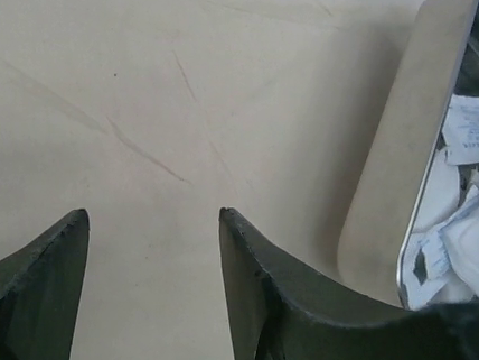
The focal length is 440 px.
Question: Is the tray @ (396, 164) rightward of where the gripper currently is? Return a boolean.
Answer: true

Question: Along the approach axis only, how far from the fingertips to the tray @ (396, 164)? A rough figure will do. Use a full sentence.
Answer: The fingertips would come level with the tray @ (396, 164) after a forward move of 8 centimeters.

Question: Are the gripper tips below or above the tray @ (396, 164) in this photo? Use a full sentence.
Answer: The gripper tips appear below the tray @ (396, 164) in the photo.

